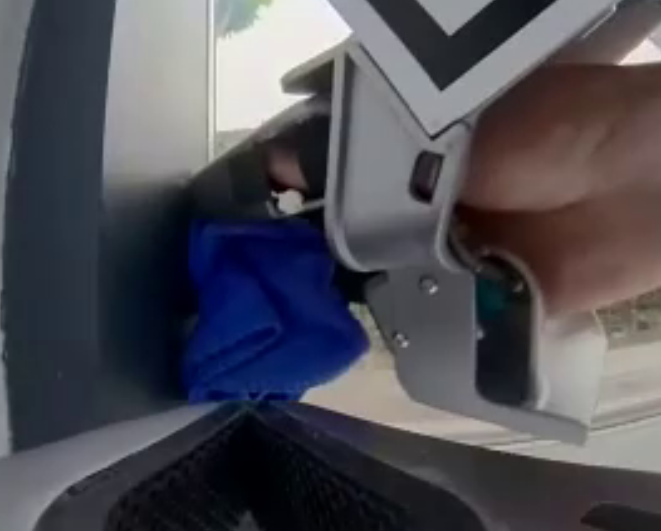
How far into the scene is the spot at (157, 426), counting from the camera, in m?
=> 0.070 m
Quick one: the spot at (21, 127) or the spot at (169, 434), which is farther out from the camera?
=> the spot at (21, 127)
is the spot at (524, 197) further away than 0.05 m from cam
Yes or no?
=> yes
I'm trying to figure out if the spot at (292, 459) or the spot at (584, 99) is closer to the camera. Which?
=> the spot at (292, 459)
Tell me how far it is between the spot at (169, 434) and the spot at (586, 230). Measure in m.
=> 0.141 m
